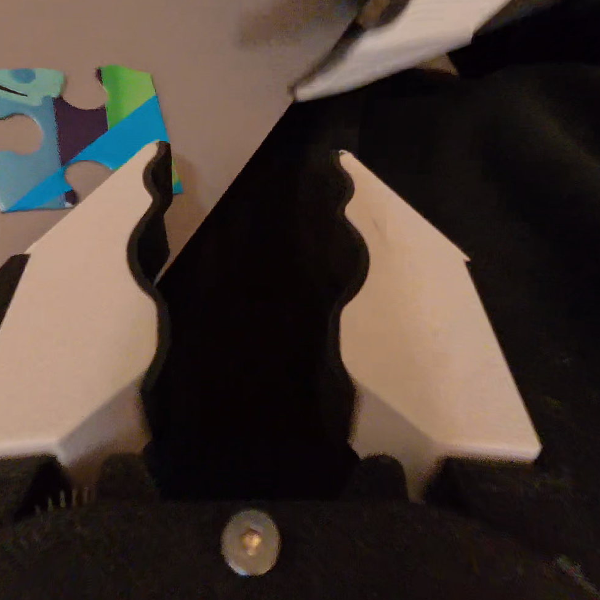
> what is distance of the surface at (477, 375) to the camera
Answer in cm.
It's roughly 7.8 cm from the lens.
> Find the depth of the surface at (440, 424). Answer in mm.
I'd say 72 mm.
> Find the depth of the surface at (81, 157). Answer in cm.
Close to 14.6 cm.
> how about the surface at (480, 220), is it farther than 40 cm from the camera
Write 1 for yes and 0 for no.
0
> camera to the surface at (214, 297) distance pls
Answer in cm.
Approximately 18.1 cm.
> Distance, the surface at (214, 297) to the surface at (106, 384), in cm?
Approximately 11.0 cm.
